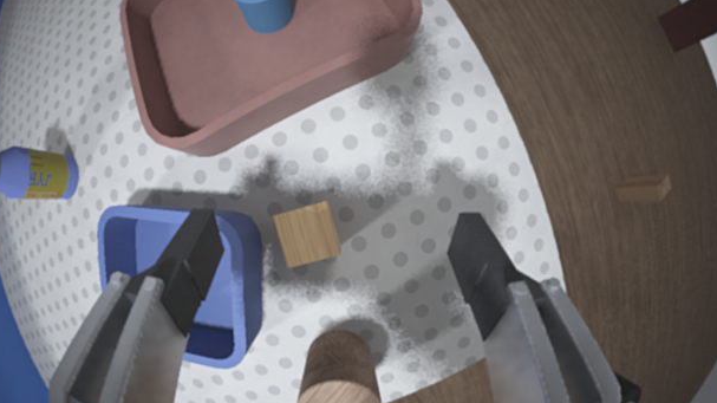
Operator: What lateral offset separates the tray at (236, 63) from the gripper's fingertips (metres)?
Robot: Left 0.083 m.
Operator: If the end effector travels 0.1 m straight along where it's pointed, does it stop short of the cube at (307, 234)? (Y/N)
Robot: N.
Operator: How far does the hand need to go straight ahead to be even with the bottle (metres)?
Robot: 0.043 m.
Operator: Along the direction of approach, how far does the tray at (236, 63) lie ahead of the tips (metres)?
Robot: 0.148 m.
